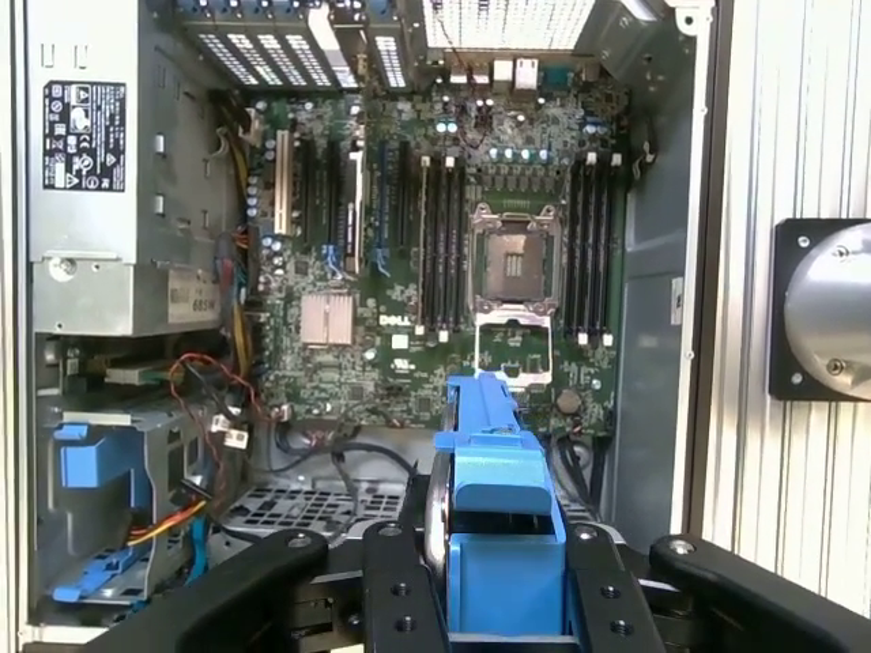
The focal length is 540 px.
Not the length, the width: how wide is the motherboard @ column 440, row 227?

About 0.317 metres

